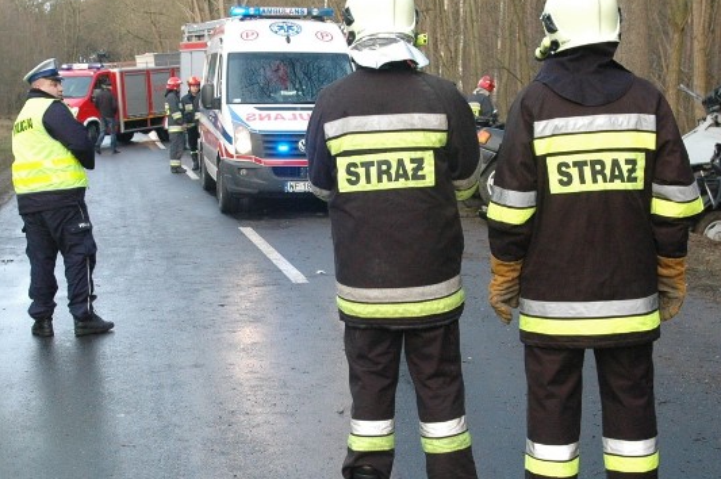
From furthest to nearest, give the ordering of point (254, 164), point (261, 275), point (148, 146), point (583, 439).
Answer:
1. point (148, 146)
2. point (254, 164)
3. point (261, 275)
4. point (583, 439)

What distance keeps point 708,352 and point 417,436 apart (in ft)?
8.55

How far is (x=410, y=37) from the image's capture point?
4246 mm

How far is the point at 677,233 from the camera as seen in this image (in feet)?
13.1

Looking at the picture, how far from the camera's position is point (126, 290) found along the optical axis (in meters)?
9.81

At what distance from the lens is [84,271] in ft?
26.4

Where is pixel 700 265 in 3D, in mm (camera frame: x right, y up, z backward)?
(3189, -253, -10484)

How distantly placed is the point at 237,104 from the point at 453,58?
67.6 ft

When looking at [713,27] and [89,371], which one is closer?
[89,371]

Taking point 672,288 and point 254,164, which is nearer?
point 672,288

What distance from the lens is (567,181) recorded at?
393cm

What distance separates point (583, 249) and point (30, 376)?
13.9 feet

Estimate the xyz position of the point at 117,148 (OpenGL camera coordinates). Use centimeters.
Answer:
(-682, 256, -3031)

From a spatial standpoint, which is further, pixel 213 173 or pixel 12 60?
pixel 12 60

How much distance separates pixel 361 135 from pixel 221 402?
104 inches

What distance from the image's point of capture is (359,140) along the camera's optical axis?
161 inches

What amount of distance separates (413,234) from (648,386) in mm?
1031

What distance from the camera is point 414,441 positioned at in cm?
541

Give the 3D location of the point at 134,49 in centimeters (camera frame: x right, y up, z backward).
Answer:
(-1567, 1319, -7531)

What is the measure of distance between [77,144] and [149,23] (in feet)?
205

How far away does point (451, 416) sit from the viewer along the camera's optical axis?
4.19 meters

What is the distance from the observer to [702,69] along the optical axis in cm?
1971

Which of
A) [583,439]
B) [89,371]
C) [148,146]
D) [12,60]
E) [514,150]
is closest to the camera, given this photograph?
[514,150]
